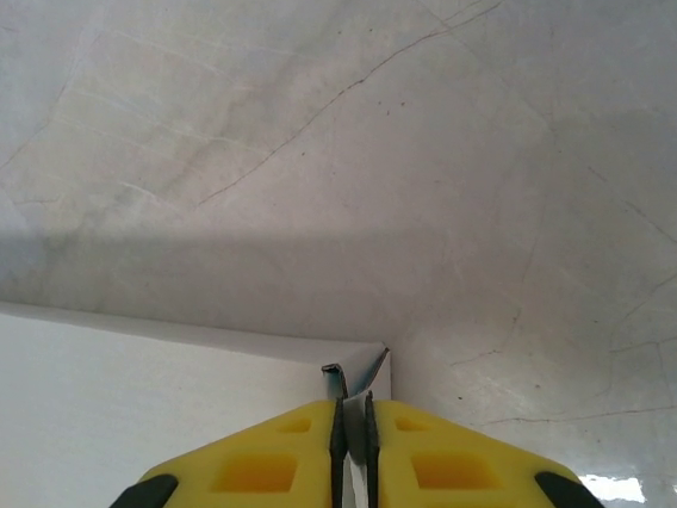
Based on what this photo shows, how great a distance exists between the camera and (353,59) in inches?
4.41

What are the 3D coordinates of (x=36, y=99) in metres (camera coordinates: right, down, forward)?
(-0.109, -0.056, 0.169)

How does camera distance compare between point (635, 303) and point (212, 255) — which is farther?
point (212, 255)

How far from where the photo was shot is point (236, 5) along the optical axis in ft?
0.408

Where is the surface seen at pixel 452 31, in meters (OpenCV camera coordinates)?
(0.025, -0.049, 0.101)

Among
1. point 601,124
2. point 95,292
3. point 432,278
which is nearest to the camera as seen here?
point 601,124

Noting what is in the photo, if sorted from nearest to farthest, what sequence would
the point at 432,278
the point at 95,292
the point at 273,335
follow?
the point at 432,278
the point at 273,335
the point at 95,292

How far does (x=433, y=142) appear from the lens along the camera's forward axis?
107 millimetres

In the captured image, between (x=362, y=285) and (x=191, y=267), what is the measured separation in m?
0.059

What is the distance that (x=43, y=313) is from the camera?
0.174 m

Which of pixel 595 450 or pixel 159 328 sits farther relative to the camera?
pixel 159 328

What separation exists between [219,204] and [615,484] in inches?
4.78

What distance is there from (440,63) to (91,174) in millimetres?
124

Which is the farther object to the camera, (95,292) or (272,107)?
(95,292)

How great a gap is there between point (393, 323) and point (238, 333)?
51mm

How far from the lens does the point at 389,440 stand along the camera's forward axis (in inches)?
2.82

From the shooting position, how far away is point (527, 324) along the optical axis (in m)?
0.104

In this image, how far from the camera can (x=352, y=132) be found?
0.379 ft

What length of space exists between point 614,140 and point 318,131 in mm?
67

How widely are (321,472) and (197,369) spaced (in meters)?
0.076

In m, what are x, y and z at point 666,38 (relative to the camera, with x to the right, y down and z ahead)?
(0.061, -0.040, 0.084)

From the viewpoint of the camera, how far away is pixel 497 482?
0.204 feet

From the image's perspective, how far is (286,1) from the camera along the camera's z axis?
0.118m
